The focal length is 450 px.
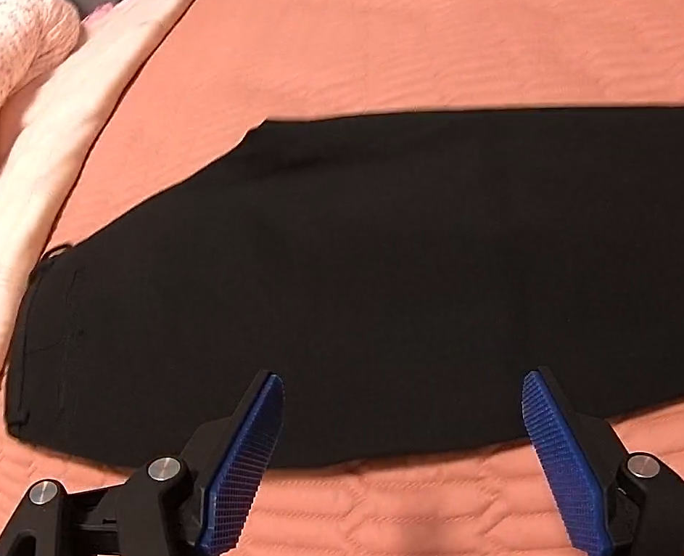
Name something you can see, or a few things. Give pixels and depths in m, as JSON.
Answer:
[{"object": "bed", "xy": [512, 17], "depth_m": 0.371}]

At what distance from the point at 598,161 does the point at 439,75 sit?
0.170m

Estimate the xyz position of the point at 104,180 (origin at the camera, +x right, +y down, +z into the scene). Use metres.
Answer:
(-0.311, -0.120, 0.511)

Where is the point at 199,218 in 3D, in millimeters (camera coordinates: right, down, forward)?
(-117, -47, 351)

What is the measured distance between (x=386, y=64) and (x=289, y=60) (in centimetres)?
14.2

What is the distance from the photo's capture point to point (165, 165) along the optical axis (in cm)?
45.4

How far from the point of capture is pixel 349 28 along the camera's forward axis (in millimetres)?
467

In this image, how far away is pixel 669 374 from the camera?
6.66 inches

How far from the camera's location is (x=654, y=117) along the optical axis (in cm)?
24.2

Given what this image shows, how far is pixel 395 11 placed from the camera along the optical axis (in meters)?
0.456

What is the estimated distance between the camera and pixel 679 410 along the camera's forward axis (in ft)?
0.540

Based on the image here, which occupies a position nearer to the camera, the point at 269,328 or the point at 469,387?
the point at 469,387

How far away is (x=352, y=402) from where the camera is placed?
22.9cm

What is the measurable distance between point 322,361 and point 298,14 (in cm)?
51.8

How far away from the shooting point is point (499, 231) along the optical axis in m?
0.248

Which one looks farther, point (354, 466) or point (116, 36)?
point (116, 36)

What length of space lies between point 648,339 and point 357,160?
9.11 inches

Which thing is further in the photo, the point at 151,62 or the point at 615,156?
the point at 151,62
